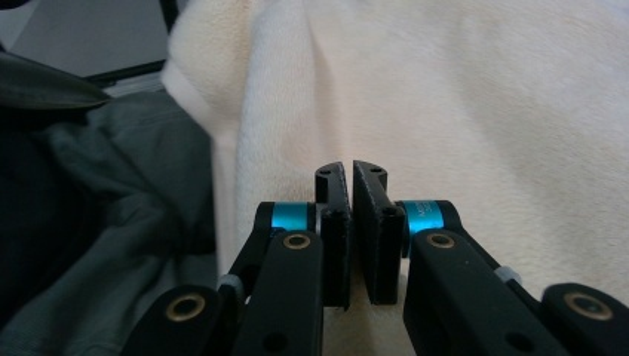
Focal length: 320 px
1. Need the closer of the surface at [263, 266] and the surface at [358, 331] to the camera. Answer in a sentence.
Of the two, the surface at [263, 266] and the surface at [358, 331], the one nearest the camera is the surface at [263, 266].
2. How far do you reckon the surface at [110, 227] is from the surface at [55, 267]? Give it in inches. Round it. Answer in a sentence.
The estimated distance from the surface at [55, 267] to the surface at [110, 227] is 2 in.
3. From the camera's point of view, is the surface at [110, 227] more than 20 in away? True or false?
false
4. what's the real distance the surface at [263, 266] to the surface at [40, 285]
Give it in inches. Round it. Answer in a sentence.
The straight-line distance between the surface at [263, 266] and the surface at [40, 285] is 9 in.
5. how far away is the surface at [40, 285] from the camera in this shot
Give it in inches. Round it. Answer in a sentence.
In camera coordinates, the surface at [40, 285] has a depth of 8 in.
